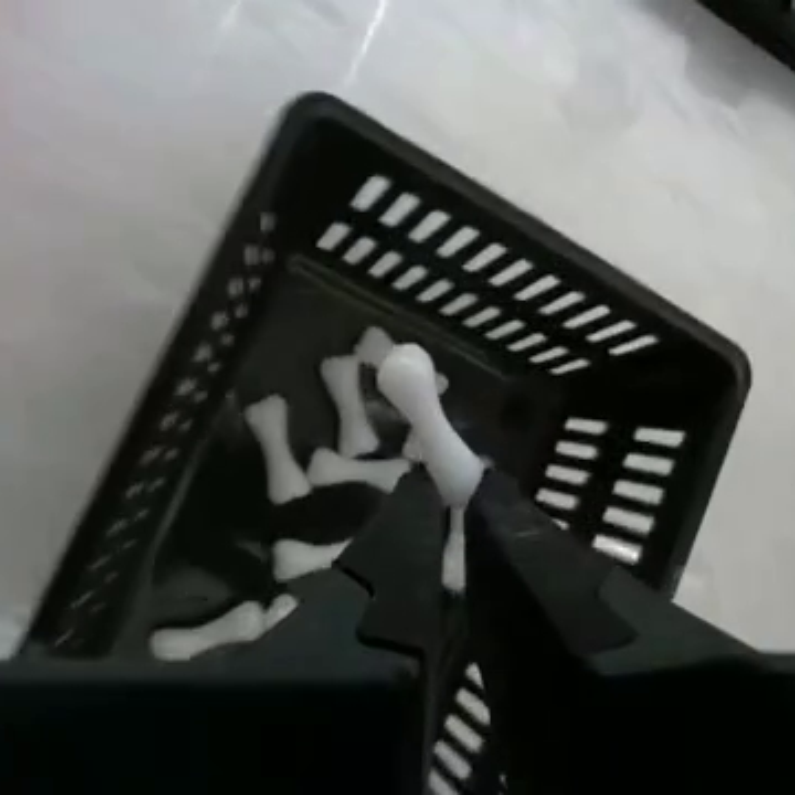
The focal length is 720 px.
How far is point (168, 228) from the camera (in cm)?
17.4
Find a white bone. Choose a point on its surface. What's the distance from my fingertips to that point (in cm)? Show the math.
Where the fingertips would meet: pixel (468, 521), depth ≈ 10.9 cm
White bone: pixel (266, 416), depth ≈ 17.4 cm
Forward = object depth − fingertip depth = 17.4 − 10.9 = 6.5 cm
Right of the fingertips ≈ -4.3 cm
Down from the fingertips ≈ -1.4 cm
Total distance = √(forward² + right² + down²) = √(6.5² + (-4.3)² + (-1.4)²) = 7.9 cm
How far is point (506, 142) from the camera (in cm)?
20.3
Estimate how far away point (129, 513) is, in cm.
13.3
